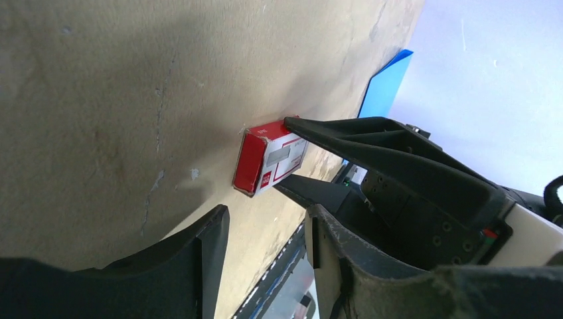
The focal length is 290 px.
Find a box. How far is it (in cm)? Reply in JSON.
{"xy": [272, 149], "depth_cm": 16.5}
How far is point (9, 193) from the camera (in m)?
0.070
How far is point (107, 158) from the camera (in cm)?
9.0
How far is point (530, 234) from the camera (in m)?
0.131
